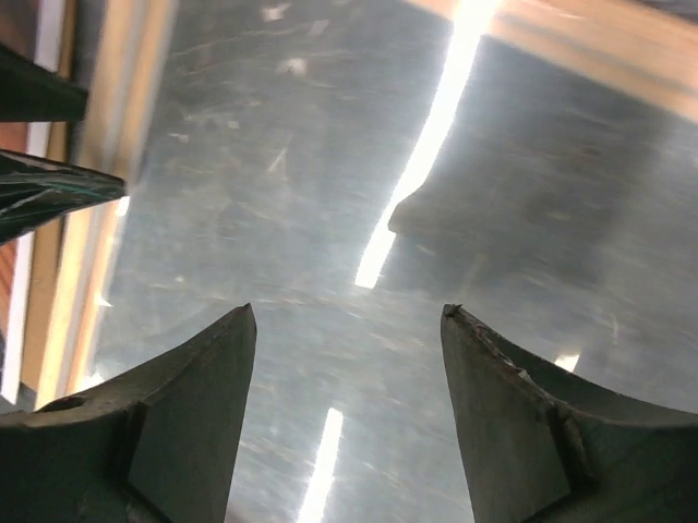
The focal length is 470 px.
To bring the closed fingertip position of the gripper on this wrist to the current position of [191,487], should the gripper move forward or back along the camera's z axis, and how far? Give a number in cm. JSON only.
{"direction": "back", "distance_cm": 5.8}

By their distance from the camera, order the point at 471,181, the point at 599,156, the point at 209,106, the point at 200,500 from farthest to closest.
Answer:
the point at 209,106
the point at 471,181
the point at 599,156
the point at 200,500

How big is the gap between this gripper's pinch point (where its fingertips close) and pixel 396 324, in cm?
6.4

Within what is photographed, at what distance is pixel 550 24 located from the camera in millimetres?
159

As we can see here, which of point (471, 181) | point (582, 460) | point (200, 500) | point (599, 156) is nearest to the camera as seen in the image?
point (582, 460)

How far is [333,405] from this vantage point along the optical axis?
232 millimetres

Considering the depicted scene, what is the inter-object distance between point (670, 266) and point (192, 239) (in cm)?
21.1

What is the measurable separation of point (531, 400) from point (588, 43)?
134 millimetres

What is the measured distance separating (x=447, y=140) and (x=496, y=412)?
0.118 m

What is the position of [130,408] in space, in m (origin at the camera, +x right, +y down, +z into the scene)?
(-0.033, 0.022, 0.071)

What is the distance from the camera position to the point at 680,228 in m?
0.157

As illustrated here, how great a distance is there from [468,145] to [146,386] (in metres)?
0.143

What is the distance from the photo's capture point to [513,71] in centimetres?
16.8

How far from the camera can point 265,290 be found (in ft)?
0.768

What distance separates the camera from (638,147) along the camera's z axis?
0.157 m

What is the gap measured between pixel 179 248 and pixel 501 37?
18.3 cm

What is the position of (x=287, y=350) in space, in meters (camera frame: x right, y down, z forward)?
(-0.031, 0.045, 0.237)

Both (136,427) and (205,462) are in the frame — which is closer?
(136,427)

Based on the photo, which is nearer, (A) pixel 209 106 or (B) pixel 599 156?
(B) pixel 599 156

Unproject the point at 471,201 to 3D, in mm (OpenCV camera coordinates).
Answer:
(48, -24, 184)

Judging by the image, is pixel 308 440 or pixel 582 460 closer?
pixel 582 460

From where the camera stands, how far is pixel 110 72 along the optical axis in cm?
22.5

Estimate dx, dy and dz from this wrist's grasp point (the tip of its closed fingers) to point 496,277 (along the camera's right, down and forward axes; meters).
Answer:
(0.059, -0.011, 0.036)

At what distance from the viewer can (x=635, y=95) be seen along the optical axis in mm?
154

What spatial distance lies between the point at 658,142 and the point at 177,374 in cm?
16.2

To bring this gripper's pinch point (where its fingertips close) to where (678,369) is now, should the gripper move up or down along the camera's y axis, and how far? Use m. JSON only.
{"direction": "down", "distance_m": 0.021}

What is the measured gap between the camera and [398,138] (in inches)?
7.50
